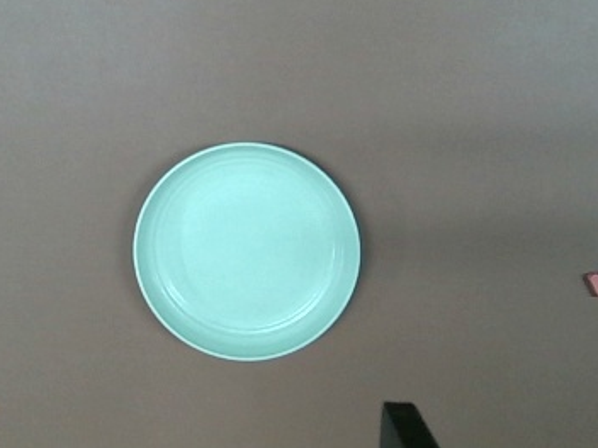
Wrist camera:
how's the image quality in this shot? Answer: it's a bit soft and grainy with dim, fairly even lighting, but the main shapes are clear.
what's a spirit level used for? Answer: it's used to check whether a surface is perfectly horizontal or vertical.
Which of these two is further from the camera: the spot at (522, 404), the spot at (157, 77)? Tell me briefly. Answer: The spot at (522, 404) is further.
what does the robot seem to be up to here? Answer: it's hard to say for sure, but it may be about to pick up the plate or put something on it.
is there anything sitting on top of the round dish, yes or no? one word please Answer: no
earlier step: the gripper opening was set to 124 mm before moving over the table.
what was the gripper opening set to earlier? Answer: it was set to 124 mm.
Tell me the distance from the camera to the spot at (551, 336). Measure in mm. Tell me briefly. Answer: I'd say 642 mm.
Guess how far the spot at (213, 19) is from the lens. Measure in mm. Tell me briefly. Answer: Close to 558 mm.
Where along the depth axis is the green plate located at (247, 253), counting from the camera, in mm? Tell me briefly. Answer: The depth is 604 mm.
